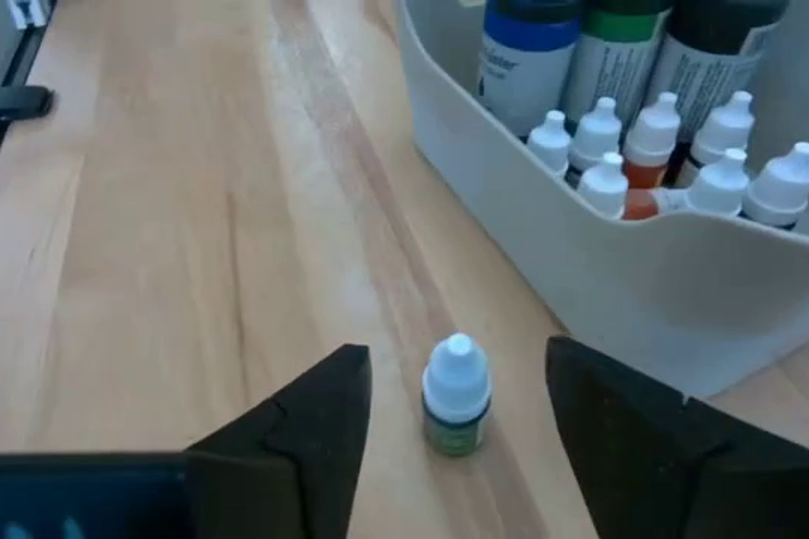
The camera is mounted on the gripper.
Operator: Considering only the image's vertical axis, to reach the small green food coloring bottle, which way does the white tray near (x=652, y=285) need to move?
Robot: Down.
Operator: Which horizontal direction, as seen in the wrist camera image, should the white tray near (x=652, y=285) be moved so it's aligned with the gripper?
Robot: Left.
Operator: Is the white tray near (x=652, y=285) found to the left or right of the small green food coloring bottle in this wrist-cam image?
Robot: Right.
